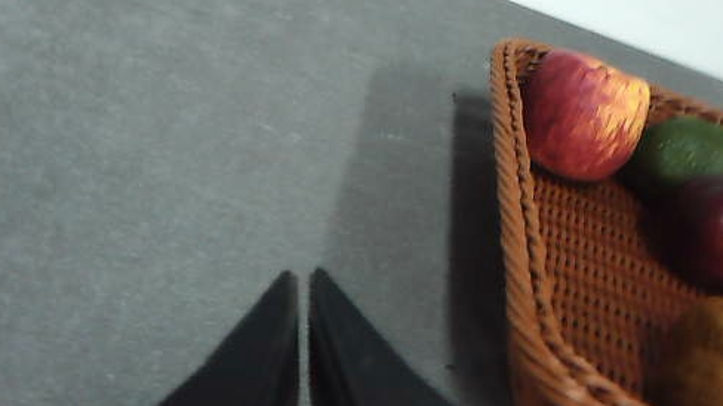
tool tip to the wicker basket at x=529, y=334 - 12 centimeters
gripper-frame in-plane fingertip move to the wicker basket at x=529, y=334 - right: 7 centimeters, down: 7 centimeters
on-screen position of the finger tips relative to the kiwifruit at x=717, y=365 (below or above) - above
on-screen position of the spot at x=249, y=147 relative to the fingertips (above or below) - above
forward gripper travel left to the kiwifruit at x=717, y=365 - 10 centimeters
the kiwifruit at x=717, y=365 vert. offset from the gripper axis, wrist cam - down: 10 centimeters
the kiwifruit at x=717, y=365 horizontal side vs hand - right
